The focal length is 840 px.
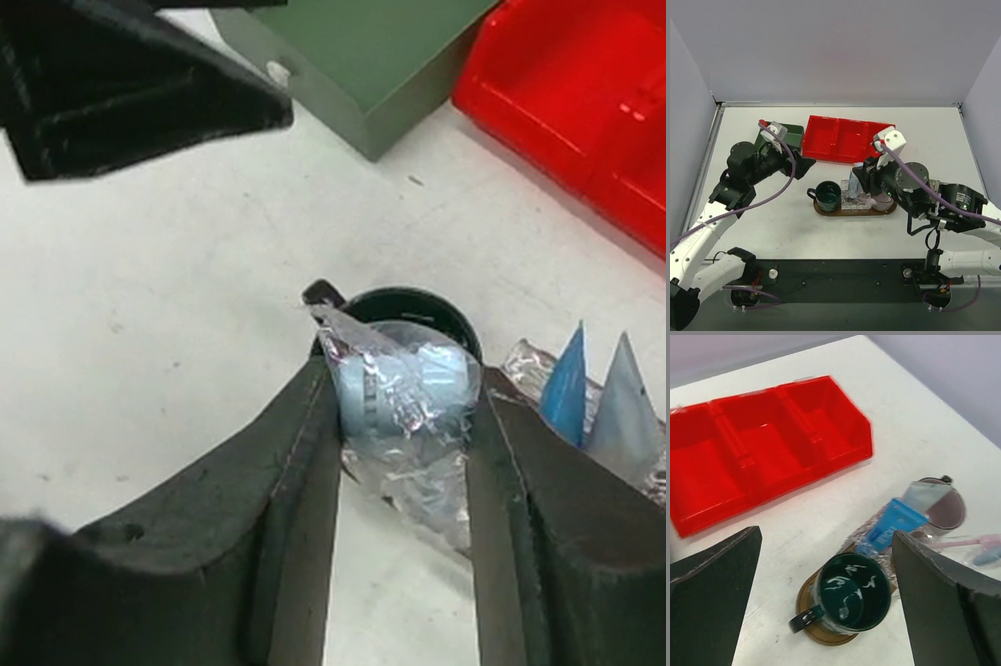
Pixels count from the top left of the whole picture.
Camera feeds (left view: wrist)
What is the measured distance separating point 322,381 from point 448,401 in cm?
2.0

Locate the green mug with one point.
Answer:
(434, 318)

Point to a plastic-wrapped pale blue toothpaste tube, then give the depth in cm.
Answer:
(402,377), 13.1 cm

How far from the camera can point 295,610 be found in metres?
0.090

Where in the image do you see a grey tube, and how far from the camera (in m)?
[627,398], 0.324 m

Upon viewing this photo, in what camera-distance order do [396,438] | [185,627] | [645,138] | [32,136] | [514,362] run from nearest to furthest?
[185,627] < [396,438] < [32,136] < [514,362] < [645,138]

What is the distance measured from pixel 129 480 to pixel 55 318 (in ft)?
0.437

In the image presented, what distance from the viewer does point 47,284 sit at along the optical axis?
612 mm

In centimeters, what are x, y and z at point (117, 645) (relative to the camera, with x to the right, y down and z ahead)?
(-1.2, 1.7, 4.8)

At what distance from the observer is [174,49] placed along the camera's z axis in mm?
250

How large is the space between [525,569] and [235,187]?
56.4 cm

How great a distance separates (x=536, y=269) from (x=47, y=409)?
33.8 centimetres

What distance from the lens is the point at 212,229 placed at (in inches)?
23.83

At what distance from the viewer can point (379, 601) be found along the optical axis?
49.1 cm

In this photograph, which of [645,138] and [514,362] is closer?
[514,362]

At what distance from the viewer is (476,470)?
127 mm

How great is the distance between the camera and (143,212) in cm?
62.1

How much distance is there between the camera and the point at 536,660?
66 millimetres

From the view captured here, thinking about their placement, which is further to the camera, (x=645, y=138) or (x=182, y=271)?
(x=182, y=271)

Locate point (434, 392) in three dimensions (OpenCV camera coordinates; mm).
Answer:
(16, 9, 129)
